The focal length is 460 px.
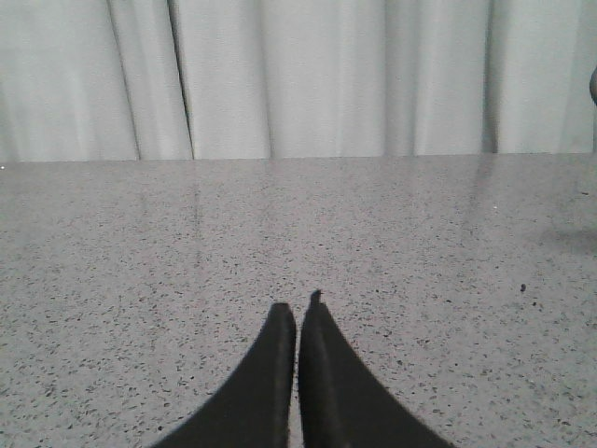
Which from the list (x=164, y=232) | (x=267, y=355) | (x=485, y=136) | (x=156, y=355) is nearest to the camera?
(x=267, y=355)

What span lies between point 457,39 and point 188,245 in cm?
42.7

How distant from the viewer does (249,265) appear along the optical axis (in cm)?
35.1

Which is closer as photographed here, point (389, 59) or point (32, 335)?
point (32, 335)

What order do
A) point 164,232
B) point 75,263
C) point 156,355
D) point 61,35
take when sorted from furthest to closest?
point 61,35, point 164,232, point 75,263, point 156,355

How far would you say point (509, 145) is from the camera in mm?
640

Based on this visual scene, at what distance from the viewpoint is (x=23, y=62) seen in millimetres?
571

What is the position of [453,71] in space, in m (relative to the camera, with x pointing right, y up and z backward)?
(0.199, 0.173, -0.597)

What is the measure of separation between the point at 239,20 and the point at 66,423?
18.62 inches

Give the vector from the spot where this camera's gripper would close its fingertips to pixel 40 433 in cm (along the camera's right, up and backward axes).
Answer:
(-11.7, -7.0, -9.4)

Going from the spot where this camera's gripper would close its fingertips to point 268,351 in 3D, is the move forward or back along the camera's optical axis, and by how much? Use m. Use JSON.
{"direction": "back", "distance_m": 0.029}

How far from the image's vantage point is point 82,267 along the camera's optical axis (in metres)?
0.355

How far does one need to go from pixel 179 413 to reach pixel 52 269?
0.195m

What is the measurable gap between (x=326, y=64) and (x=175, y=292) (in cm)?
38.3

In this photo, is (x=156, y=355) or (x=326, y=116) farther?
(x=326, y=116)

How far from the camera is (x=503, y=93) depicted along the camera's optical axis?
62.2 centimetres

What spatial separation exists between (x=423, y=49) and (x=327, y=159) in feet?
0.600

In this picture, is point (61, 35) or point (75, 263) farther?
point (61, 35)

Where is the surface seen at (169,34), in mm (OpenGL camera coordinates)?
(-158, 208, -562)

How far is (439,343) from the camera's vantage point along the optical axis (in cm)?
26.3

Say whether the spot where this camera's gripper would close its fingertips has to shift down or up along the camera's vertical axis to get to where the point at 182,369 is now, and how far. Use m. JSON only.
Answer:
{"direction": "down", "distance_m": 0.054}

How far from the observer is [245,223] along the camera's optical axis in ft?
1.399

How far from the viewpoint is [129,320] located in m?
0.289

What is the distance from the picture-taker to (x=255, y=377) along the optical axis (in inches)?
3.10

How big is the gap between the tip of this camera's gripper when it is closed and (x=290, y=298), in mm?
195

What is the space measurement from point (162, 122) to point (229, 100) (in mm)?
93

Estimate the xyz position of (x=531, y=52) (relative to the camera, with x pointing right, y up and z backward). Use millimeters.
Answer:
(295, 194, -591)
